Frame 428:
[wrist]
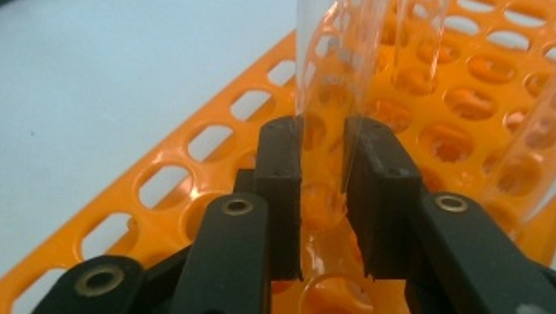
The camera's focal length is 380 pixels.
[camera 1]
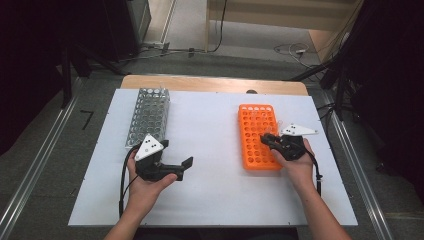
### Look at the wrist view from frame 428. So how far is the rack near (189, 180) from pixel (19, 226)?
Just about 10.6cm.

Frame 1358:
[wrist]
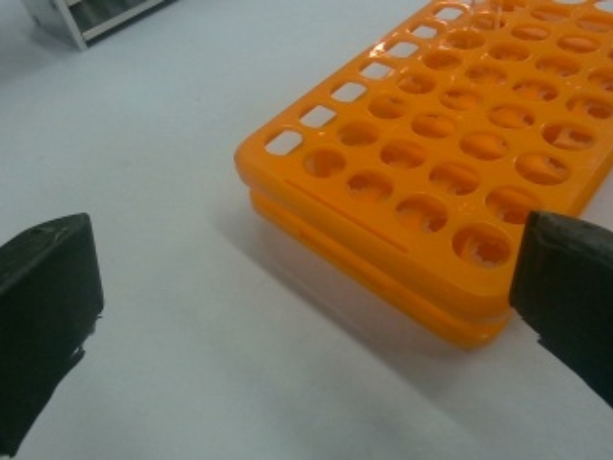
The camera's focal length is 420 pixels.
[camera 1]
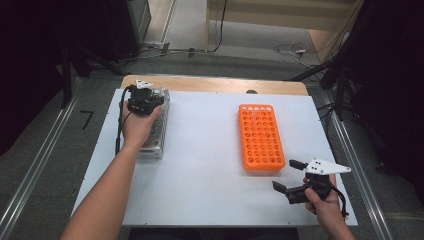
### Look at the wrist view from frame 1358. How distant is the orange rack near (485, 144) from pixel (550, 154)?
They're about 2.3cm apart.

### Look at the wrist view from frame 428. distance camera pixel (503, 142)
I'd estimate 12.2cm.

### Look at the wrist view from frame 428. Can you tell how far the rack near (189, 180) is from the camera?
12.7cm from the camera.

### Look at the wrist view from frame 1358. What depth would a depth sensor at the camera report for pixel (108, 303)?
About 19.2cm from the camera.

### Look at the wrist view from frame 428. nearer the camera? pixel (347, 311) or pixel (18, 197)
Should be pixel (347, 311).

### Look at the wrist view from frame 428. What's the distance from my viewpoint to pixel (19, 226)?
It's 17.8cm away.

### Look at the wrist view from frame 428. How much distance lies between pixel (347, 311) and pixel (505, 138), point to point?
Close to 7.9cm.

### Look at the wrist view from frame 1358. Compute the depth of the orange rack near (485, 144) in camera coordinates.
Approximately 17.3cm.

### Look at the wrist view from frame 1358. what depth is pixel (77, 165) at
It's 25.7cm away.

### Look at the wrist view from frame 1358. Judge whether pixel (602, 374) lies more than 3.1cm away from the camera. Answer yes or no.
yes

